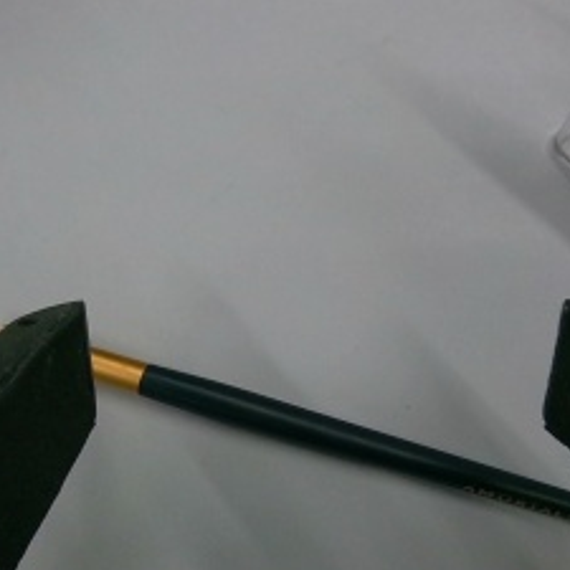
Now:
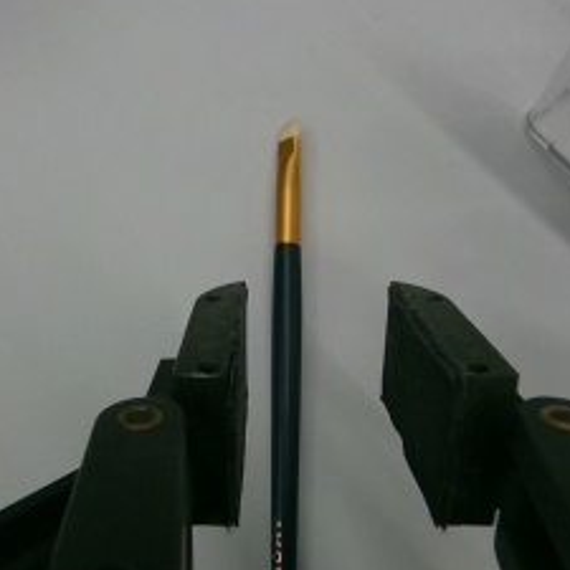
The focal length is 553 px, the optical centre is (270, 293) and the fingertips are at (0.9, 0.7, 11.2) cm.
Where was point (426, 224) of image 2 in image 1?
[444, 248]
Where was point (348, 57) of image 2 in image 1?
[358, 76]
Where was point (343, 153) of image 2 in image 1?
[351, 173]
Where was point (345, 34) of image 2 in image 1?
[355, 54]
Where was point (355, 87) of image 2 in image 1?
[366, 107]
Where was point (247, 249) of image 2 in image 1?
[236, 274]
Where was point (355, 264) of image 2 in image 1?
[362, 292]
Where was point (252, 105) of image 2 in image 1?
[252, 123]
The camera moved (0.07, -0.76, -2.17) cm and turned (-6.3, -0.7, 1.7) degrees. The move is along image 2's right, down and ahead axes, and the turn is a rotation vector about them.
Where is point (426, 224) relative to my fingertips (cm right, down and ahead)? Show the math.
Same point in image 1: (444, 248)
Lens distortion: small
Corrected for the turn = (444, 248) rotated by (6.3, 0.7, -1.7) degrees = (452, 180)
Disparity in y = 180 − 224 = -44 px
Pixels from centre = 180 − 293 = -113 px
Depth = (focal length × move down − pixels from centre × move ahead) / disparity = (553 × (-0.76) − (-113) × (-2.17)) / (-44) = (-420.28 − 245.21) / (-44) = -665.49 / (-44) = 15.1 cm
Right of the camera = (x − centre x) × depth / focal length = (426 − 270) × 15.1 / 553 = 4.3 cm
Down from the camera = (y − centre y) × depth / focal length = (224 − 293) × 15.1 / 553 = -1.9 cm
Offset = (right, down, depth) − fingertips = (4.3, -1.9, 15.1) − (0.9, 0.7, 11.2) = (3.4, -2.6, 3.9) cm
Between the fingers? no
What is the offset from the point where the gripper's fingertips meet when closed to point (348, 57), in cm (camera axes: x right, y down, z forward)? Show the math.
Same point in image 1: (358, 76)
Lens distortion: small
Corrected for the turn = (358, 76) rotated by (6.3, 0.7, -1.7) degrees = (362, -1)
Disparity in y = -1 − 57 = -58 px
Pixels from centre = -1 − 293 = -294 px
Depth = (focal length × move down − pixels from centre × move ahead) / disparity = (553 × (-0.76) − (-294) × (-2.17)) / (-58) = (-420.28 − 637.98) / (-58) = -1058.26 / (-58) = 18.2 cm
Right of the camera = (x − centre x) × depth / focal length = (348 − 270) × 18.2 / 553 = 2.6 cm
Down from the camera = (y − centre y) × depth / focal length = (57 − 293) × 18.2 / 553 = -7.8 cm
Offset = (right, down, depth) − fingertips = (2.6, -7.8, 18.2) − (0.9, 0.7, 11.2) = (1.7, -8.5, 7.0) cm
Between the fingers? no
